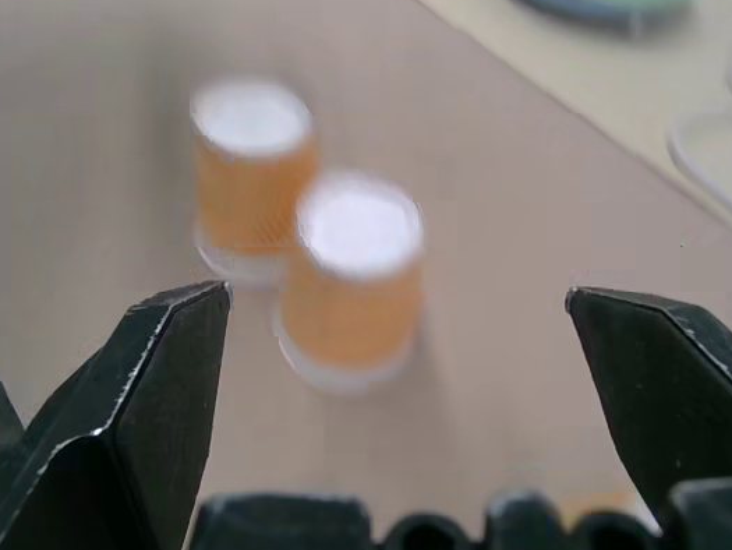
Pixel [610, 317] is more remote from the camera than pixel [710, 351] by 20 millimeters.
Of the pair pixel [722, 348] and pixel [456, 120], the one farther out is pixel [456, 120].
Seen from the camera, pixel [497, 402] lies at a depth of 272 millimeters.
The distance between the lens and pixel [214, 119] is 243 millimeters.
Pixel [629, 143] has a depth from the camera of 400 millimeters.
